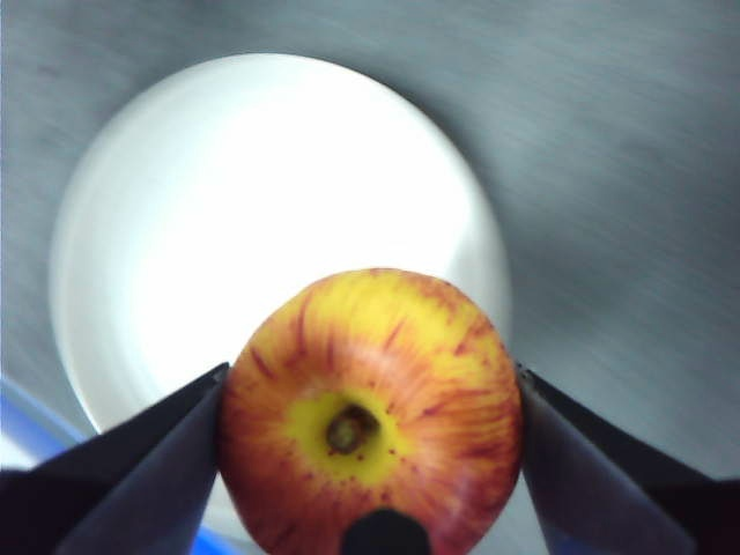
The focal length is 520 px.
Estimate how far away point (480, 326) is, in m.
0.112
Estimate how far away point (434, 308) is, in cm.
11.0
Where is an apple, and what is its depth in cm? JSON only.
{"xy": [371, 396], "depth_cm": 10.4}
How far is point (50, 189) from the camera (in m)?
0.279
